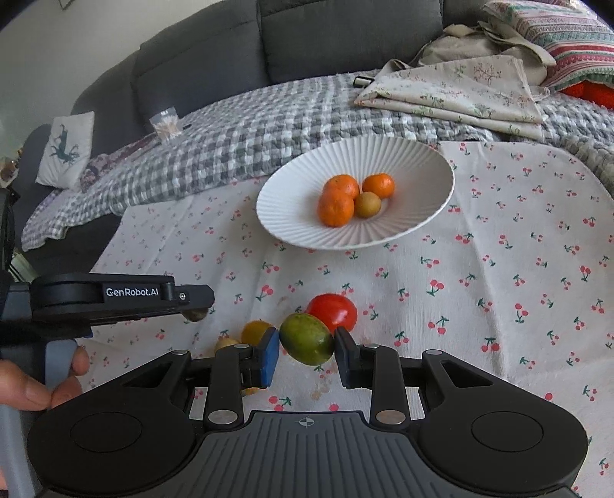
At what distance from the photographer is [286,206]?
31.4 cm

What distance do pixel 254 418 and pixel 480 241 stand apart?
25.5cm

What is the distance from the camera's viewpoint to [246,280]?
284mm

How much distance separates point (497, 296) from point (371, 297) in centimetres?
10.7

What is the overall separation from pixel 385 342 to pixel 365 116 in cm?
33.9

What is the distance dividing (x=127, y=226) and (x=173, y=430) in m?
0.551

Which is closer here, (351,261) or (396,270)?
(396,270)

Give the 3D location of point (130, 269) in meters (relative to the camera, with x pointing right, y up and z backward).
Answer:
(-0.269, -0.007, -0.375)

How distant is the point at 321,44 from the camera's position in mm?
657

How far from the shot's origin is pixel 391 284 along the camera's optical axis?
0.234m

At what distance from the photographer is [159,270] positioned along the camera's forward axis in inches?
13.78

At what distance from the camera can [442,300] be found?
0.681 feet

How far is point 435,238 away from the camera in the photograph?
25.6cm

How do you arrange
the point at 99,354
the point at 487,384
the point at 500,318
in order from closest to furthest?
the point at 487,384 → the point at 500,318 → the point at 99,354

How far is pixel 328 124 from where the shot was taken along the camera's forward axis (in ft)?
1.312

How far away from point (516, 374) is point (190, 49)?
1196 millimetres

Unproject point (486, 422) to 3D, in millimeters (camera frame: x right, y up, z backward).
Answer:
(40, -35, -48)

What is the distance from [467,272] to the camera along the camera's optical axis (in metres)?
0.218

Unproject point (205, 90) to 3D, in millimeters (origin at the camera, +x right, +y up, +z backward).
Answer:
(-353, 605, -815)

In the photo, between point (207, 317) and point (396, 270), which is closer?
point (396, 270)

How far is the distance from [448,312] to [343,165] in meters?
0.234

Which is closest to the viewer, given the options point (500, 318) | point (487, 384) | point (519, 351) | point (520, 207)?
point (487, 384)
